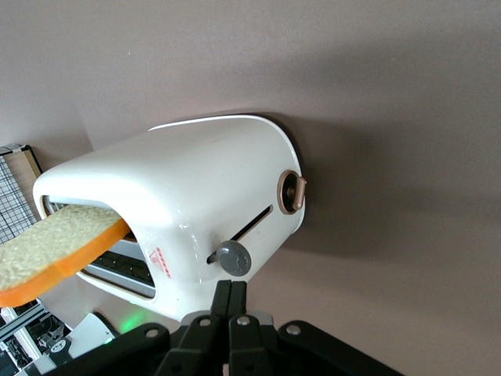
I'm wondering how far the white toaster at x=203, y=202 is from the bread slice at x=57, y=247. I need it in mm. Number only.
121
